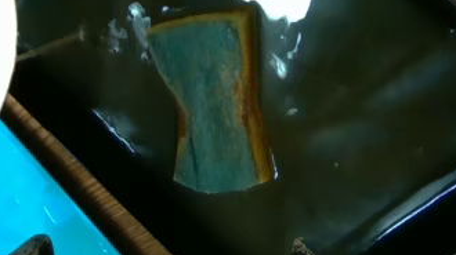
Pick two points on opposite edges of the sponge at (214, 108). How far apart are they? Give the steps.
True size: about 9.7 cm
Edge pixels: (199, 14), (228, 192)
Size in pixels = sqrt((228 - 199)^2 + (192 - 14)^2) = 180 px
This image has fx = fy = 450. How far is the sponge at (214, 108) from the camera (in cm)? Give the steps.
Depth = focal length * true size / size in pixels = 450 * 9.7 / 180 = 24.2 cm
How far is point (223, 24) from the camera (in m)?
0.22
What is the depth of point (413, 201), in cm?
23.2
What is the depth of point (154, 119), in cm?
27.5
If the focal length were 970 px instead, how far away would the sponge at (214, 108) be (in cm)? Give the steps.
Depth = focal length * true size / size in pixels = 970 * 9.7 / 180 = 52.3 cm
